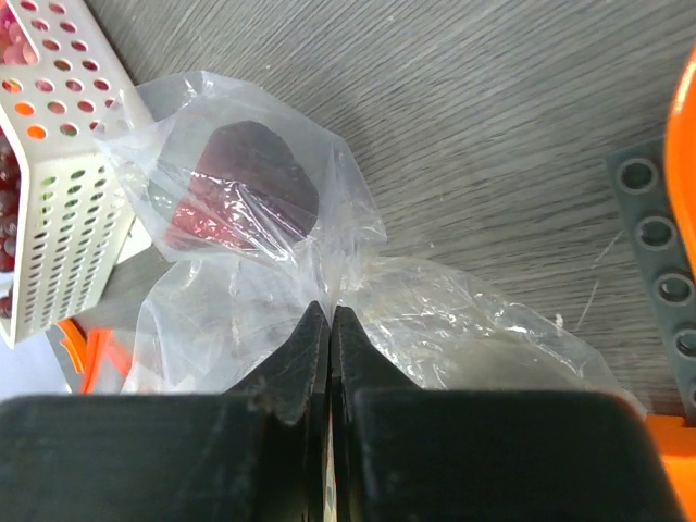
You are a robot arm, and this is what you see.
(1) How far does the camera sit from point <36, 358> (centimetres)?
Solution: Its depth is about 73.4 cm.
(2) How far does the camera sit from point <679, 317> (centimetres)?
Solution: Its depth is about 12.8 cm.
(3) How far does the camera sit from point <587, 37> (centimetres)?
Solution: Its depth is about 13.1 cm.
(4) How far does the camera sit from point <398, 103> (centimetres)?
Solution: Its depth is about 17.6 cm.
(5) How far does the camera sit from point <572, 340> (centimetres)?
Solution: Its depth is about 16.1 cm.
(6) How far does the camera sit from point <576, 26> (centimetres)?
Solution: Its depth is about 13.1 cm.
